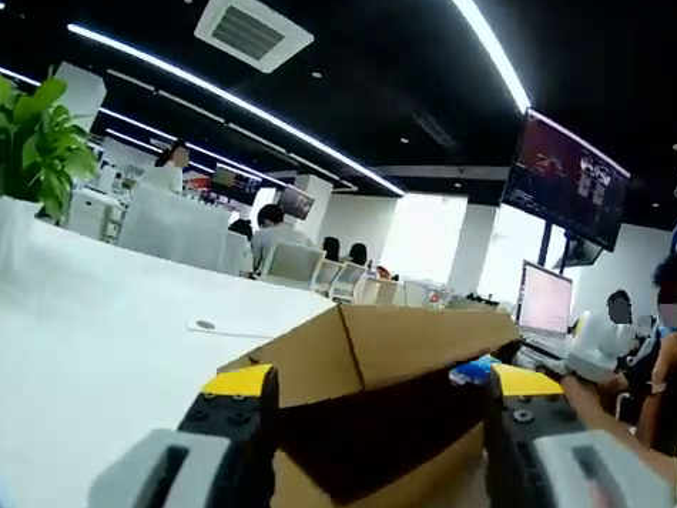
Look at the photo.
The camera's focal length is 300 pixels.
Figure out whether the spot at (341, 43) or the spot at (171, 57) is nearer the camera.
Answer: the spot at (341, 43)
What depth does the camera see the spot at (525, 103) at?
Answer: 1.93 m
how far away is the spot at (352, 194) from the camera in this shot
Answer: 6.22 m
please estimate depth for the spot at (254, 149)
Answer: 5.71 m
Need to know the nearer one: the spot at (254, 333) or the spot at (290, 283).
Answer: the spot at (254, 333)
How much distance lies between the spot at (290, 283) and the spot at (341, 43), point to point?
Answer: 2.21 m
